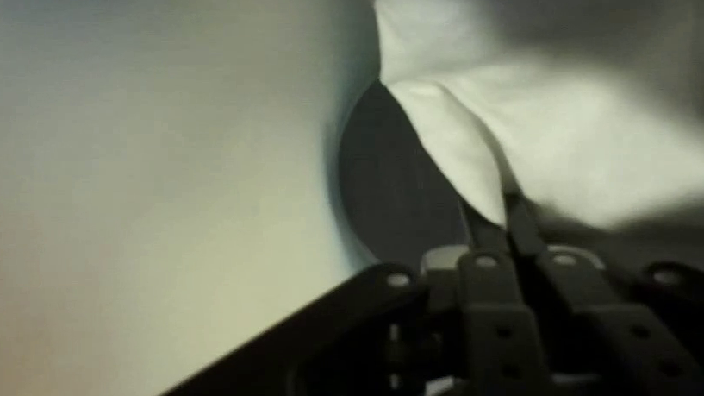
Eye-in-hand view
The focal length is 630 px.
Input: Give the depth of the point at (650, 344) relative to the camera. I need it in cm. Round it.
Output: 9
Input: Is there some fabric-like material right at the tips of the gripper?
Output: Yes, there is
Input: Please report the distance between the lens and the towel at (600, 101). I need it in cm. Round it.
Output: 20
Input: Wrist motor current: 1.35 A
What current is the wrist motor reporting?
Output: The wrist motor is reporting a current of 1.35 A.
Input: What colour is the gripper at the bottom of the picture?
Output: The gripper is mostly black.
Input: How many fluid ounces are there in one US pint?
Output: 16 fluid ounces
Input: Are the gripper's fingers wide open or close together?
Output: Close together
